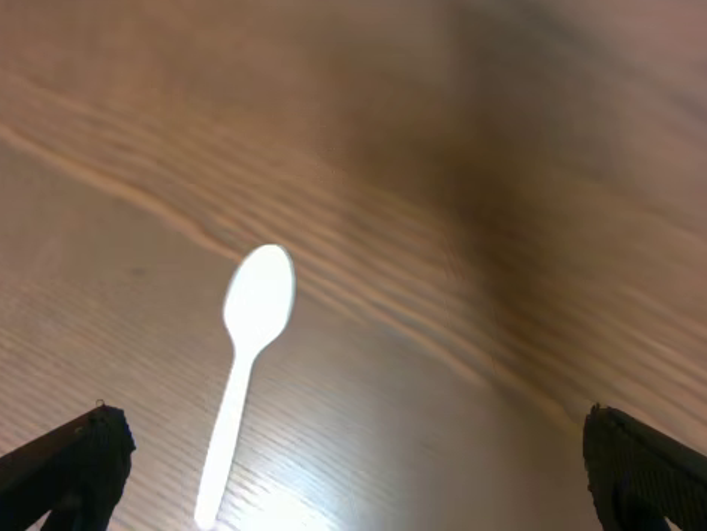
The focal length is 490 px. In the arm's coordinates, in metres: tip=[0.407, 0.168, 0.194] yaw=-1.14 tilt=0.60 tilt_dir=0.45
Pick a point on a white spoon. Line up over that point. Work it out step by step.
White spoon: pixel (260, 296)
Where the gripper would land: (352, 365)
Gap right in the picture ≈ -0.057 m
Gap up in the picture ≈ 0.041 m
Picture right, in the arm's axes = (cos(yaw), sin(yaw)) = (cos(-1.14), sin(-1.14)) = (0.418, -0.909)
Picture up, in the arm's axes = (-sin(yaw), cos(yaw)) = (0.909, 0.418)
Move = gap right × picture right + gap up × picture up = -0.057 × (0.418, -0.909) + 0.041 × (0.909, 0.418) = (0.013, 0.069) m
New position = tip + move = (0.407, 0.168) + (0.013, 0.069) = (0.420, 0.237) m
Distance to move = √(0.013² + 0.069²) = 0.070 m
Lined up to begin with (within 0.02 m)? 0.070 ≥ 0.02, so no
